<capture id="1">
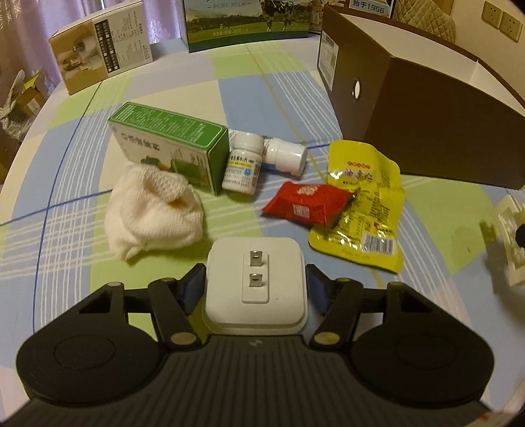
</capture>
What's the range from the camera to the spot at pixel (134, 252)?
Approximately 0.164 meters.
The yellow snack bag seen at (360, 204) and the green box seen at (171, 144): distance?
~0.153 meters
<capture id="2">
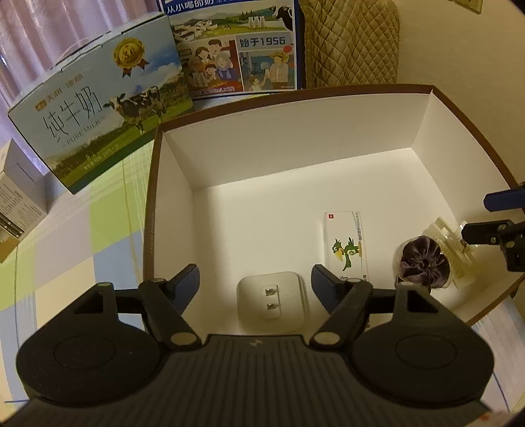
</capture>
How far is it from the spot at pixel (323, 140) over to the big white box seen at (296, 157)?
Looks like 0.042 meters.
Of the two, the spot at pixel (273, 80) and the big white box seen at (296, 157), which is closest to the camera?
The big white box seen at (296, 157) is closest.
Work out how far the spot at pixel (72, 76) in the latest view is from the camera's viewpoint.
Depth: 0.225 meters.
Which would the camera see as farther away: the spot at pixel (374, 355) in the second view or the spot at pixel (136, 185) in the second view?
It would be the spot at pixel (136, 185) in the second view.
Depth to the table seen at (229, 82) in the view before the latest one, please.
Looks like 0.316 meters.
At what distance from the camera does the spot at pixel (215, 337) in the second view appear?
Close to 0.061 meters.
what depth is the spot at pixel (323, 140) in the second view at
About 0.286 meters from the camera.
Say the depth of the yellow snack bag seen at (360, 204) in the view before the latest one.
0.181 meters from the camera.
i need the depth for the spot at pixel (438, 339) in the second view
About 0.049 meters from the camera.
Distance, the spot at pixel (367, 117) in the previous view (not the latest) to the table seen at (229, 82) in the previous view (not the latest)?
Looks like 0.216 meters.
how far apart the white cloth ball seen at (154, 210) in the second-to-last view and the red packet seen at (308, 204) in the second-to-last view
~0.103 meters
